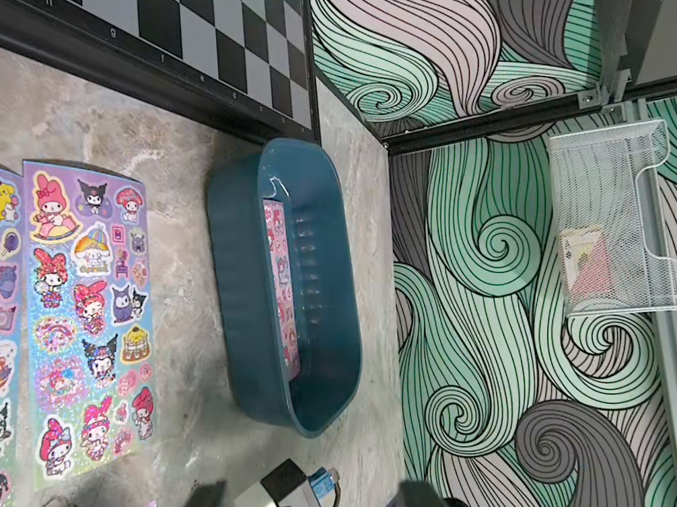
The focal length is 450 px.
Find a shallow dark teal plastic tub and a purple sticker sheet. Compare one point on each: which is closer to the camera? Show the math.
Shallow dark teal plastic tub: pixel (289, 175), depth ~ 47.9 cm
Purple sticker sheet: pixel (82, 208), depth ~ 28.5 cm
Compare the depths: 28.5 < 47.9
Closer: purple sticker sheet
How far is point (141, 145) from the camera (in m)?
0.338
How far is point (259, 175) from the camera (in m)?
0.354
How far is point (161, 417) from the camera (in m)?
0.328
